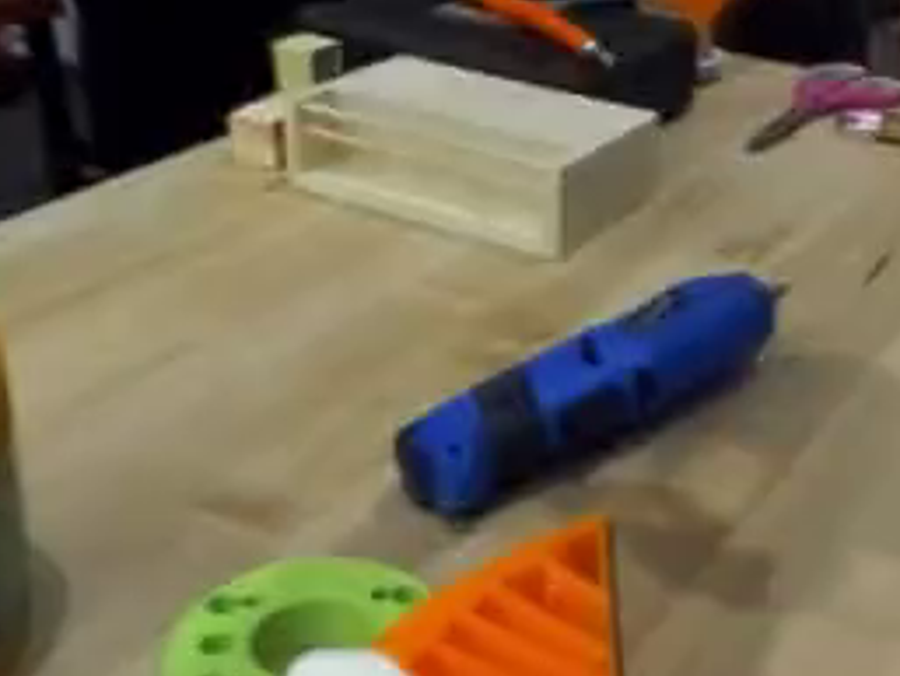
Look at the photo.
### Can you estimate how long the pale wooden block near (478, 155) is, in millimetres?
215mm

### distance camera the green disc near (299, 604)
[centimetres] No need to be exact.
40cm

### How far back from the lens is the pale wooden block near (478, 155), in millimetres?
686mm

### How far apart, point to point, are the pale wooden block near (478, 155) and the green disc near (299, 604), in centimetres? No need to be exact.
35cm

